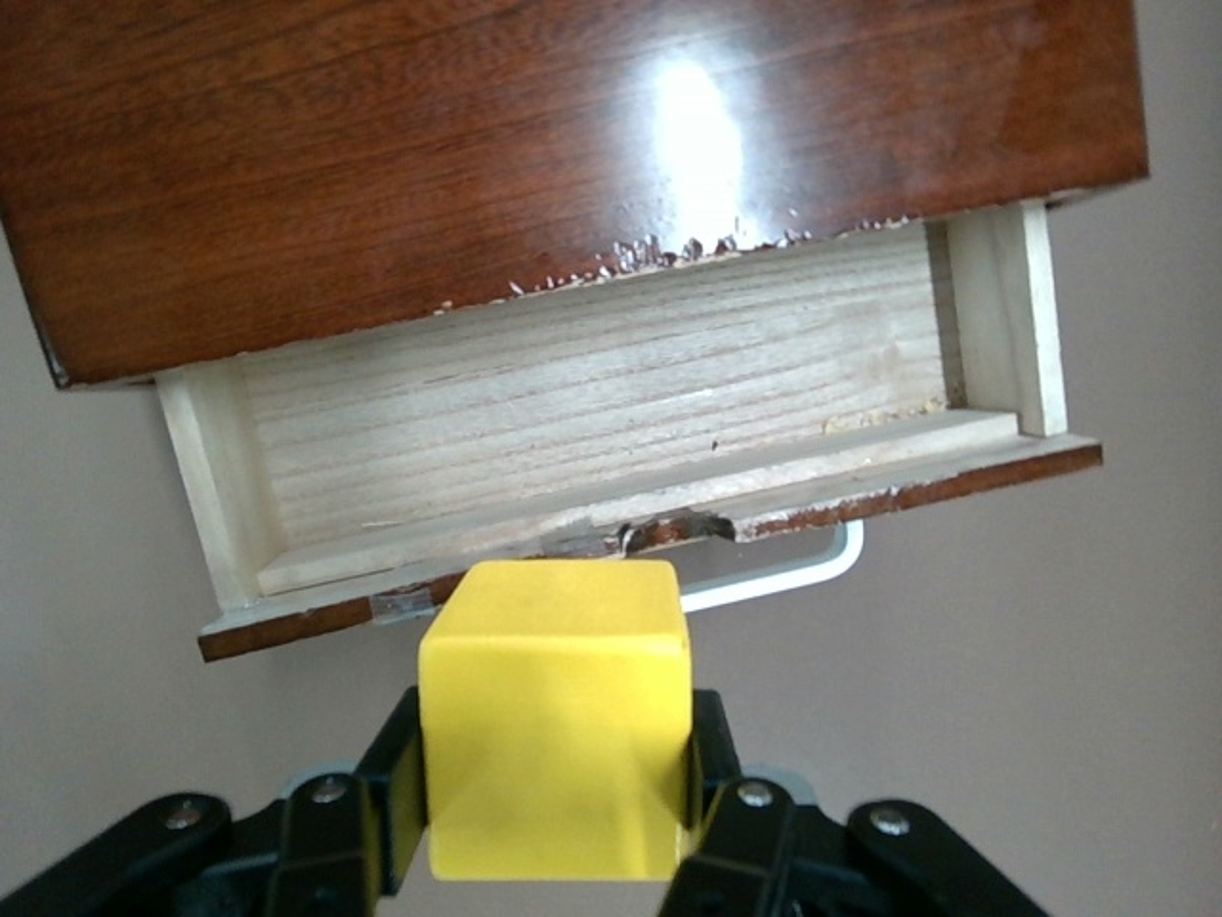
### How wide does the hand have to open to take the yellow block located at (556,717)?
50 millimetres

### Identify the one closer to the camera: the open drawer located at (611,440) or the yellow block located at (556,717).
The yellow block

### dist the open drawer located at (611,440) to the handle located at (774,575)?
104 millimetres

